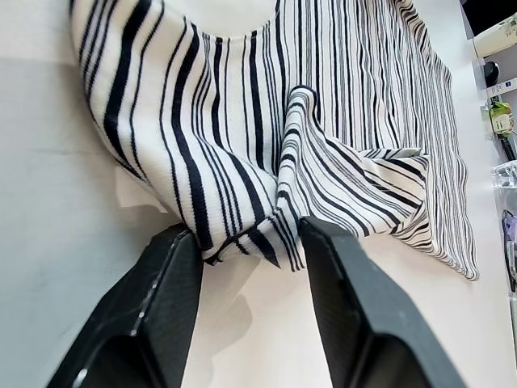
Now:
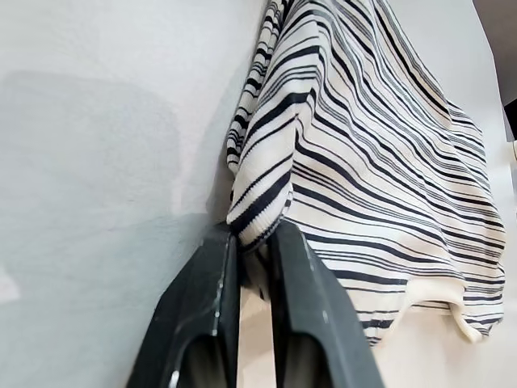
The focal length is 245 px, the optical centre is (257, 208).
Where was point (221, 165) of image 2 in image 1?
moved
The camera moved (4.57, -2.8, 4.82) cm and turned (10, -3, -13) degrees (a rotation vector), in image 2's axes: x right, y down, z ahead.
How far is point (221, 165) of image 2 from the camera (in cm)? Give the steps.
In image 1: it moved, so can't triangulate
Estimated depth ≈ 10.4 cm
